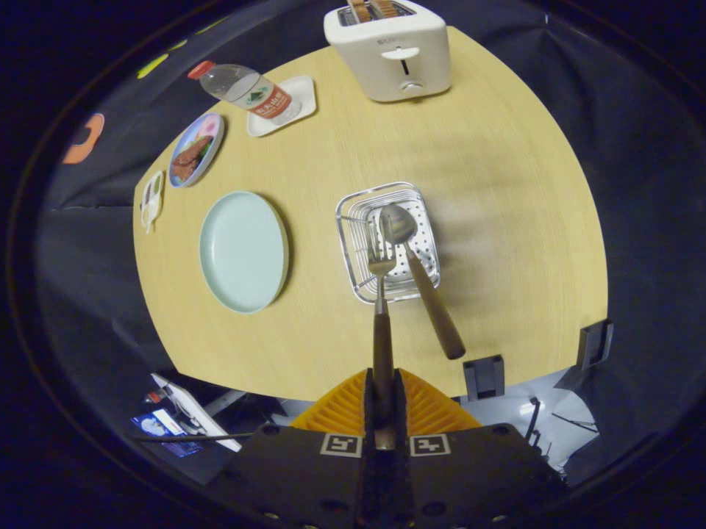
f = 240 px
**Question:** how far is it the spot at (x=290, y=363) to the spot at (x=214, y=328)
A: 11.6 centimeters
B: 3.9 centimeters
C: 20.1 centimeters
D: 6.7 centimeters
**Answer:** C

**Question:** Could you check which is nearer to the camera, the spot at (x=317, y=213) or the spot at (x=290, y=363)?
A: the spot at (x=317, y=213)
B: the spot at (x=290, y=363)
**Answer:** A

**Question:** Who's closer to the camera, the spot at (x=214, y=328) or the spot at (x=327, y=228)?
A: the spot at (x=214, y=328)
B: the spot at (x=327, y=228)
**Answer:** B

